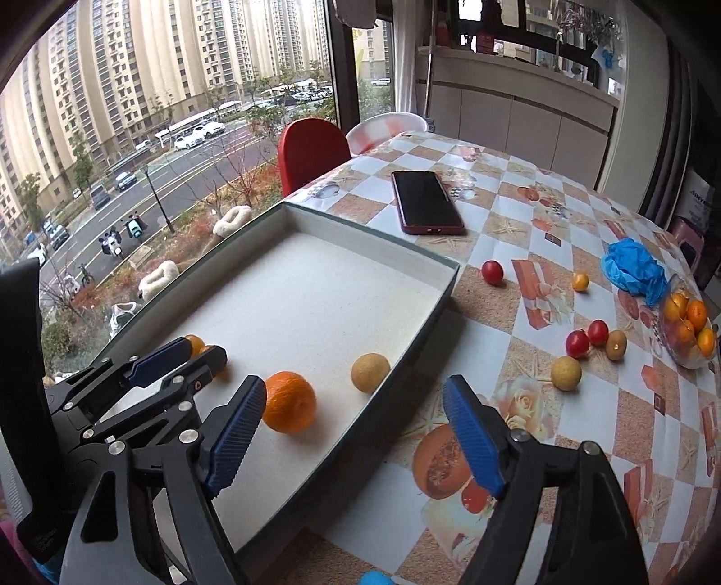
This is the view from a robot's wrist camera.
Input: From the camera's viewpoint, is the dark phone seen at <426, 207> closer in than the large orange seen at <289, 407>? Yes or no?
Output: No.
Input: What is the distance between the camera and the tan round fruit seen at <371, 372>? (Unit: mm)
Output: 173
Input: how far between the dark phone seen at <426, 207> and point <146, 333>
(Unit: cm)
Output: 34.4
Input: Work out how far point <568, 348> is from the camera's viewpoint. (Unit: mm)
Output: 182
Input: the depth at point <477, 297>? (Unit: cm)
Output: 23.6
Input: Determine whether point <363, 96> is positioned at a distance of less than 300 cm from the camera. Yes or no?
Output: Yes.
